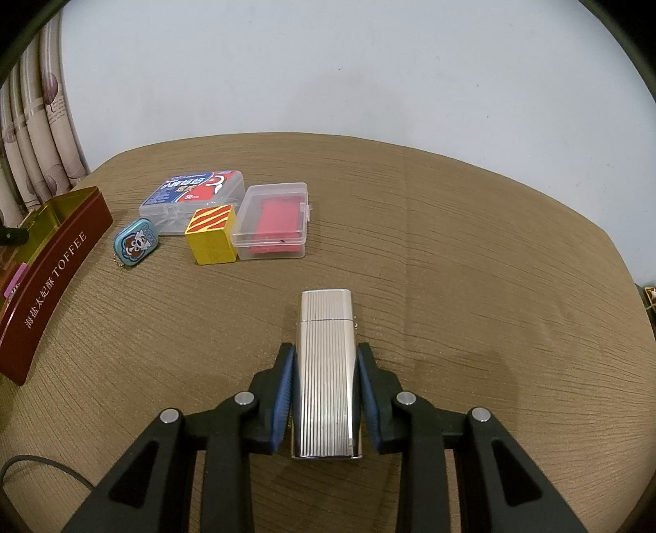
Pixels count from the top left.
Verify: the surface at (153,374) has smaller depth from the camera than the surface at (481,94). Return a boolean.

true

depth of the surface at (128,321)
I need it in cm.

13.5

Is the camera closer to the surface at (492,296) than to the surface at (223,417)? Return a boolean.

false

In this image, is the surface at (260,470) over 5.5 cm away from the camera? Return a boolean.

true

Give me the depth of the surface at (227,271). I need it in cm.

16.5

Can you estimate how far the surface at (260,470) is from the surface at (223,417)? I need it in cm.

5.0

